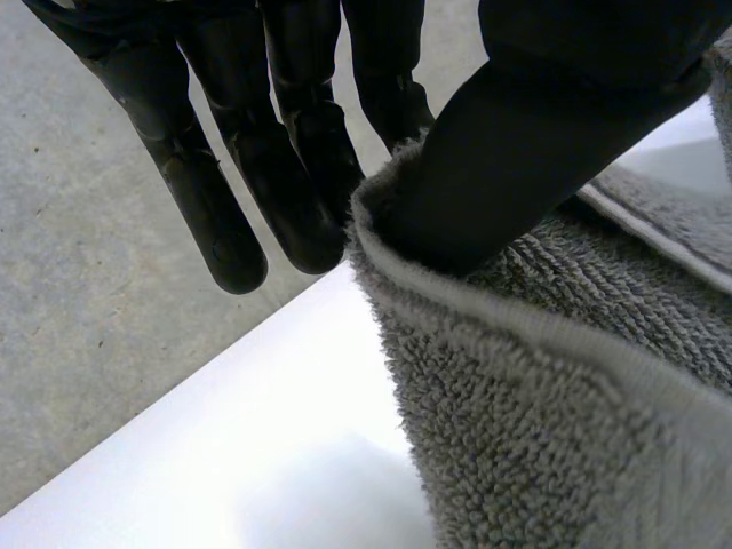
Between point column 357, row 328 and point column 241, row 430, the one that lies farther from the camera is point column 357, row 328.
When point column 56, row 511 and point column 72, row 388 are compared by camera distance, the farther is point column 72, row 388.
Relative to point column 37, row 23, point column 336, row 94 is further back by 8 inches.
Point column 175, row 445 has a depth from the camera of 18 inches.
As the crow flies, point column 72, row 388 to point column 357, row 328 is 14 inches.
